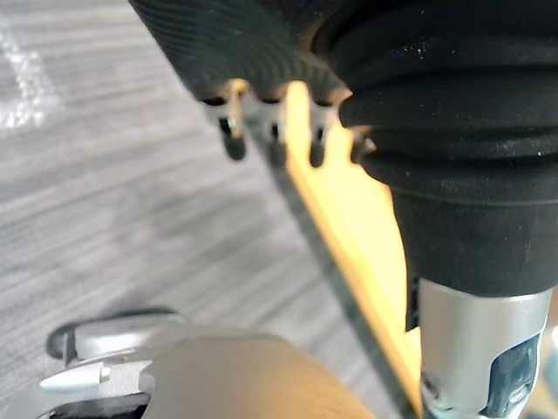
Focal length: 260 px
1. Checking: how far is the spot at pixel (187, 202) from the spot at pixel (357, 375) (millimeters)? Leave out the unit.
506
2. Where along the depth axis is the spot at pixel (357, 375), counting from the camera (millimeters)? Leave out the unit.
564
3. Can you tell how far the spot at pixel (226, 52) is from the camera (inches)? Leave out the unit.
3.3
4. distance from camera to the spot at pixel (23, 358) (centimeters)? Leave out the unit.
36.5
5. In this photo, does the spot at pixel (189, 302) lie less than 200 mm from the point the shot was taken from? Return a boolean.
False
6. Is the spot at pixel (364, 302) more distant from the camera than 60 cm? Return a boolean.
False
